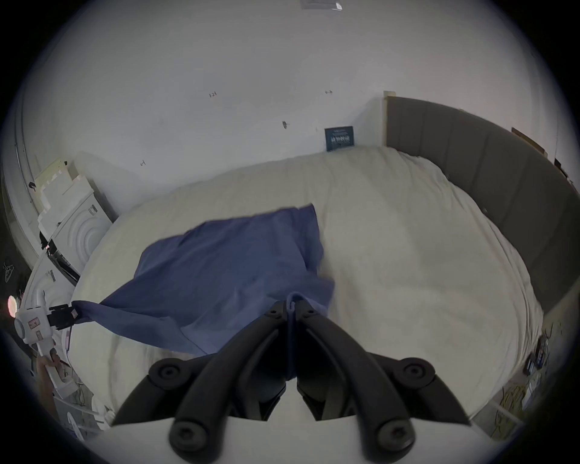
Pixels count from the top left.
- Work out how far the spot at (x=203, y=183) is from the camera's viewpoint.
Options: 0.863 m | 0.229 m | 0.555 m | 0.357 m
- 0.863 m
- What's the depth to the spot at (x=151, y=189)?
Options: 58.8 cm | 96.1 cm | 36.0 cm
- 96.1 cm
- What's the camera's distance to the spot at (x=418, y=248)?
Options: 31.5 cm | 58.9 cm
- 31.5 cm
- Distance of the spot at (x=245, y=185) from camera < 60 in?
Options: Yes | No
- Yes
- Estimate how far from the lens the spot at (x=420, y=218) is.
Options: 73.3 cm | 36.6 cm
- 36.6 cm
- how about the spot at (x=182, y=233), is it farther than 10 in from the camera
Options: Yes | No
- Yes
